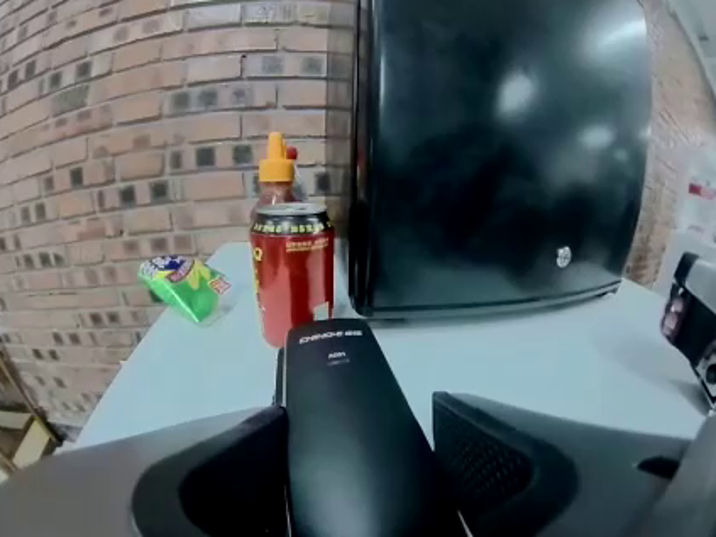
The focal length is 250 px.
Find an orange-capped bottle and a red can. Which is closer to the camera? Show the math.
Orange-capped bottle: at (276, 163), depth ≈ 22.1 cm
Red can: at (290, 275), depth ≈ 18.7 cm
Compare the depths: 18.7 < 22.1
Answer: red can
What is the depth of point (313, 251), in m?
0.19
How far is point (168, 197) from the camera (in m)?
0.46
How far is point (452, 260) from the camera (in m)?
0.21
